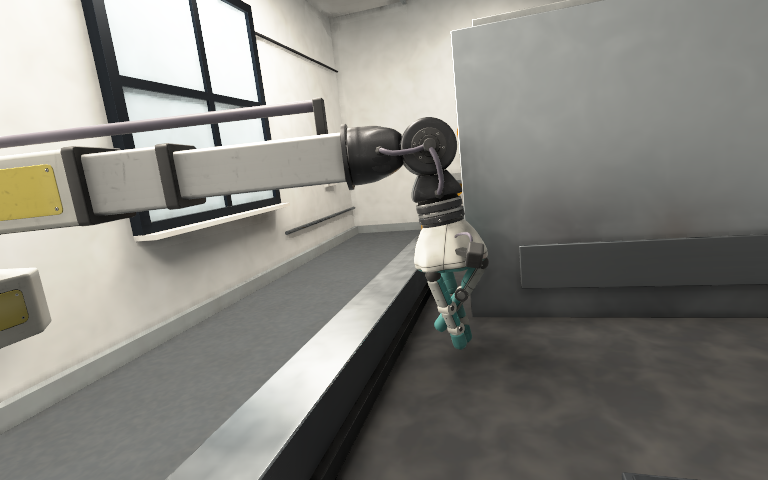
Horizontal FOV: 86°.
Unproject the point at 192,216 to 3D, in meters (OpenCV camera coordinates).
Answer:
(-1.581, -0.194, 3.401)

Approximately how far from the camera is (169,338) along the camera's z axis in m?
3.139

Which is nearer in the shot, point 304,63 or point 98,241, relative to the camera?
point 98,241

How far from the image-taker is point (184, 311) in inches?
132.73

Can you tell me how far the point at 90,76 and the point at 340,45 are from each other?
4.608 metres

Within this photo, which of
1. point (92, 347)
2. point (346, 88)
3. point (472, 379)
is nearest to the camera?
point (472, 379)

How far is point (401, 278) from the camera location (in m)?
0.715

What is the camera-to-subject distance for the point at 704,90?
539mm

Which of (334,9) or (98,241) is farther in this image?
(334,9)

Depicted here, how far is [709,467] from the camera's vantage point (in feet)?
1.087

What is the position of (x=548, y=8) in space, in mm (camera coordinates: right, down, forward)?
(237, -334, 595)

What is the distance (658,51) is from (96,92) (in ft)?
10.707

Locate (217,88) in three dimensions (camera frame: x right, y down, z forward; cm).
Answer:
(-155.5, -141.4, 384.6)

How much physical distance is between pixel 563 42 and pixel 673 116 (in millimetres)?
178

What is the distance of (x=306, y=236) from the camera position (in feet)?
18.011

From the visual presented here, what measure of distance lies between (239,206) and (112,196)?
3.669m

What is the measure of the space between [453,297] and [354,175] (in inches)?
8.08

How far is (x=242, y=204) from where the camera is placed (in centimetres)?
405.0

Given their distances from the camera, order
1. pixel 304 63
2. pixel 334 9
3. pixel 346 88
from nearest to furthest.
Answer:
pixel 304 63
pixel 334 9
pixel 346 88

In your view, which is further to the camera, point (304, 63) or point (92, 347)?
point (304, 63)

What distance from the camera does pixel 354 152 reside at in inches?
19.41

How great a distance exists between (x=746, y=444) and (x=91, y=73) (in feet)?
11.518

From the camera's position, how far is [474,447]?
1.258ft
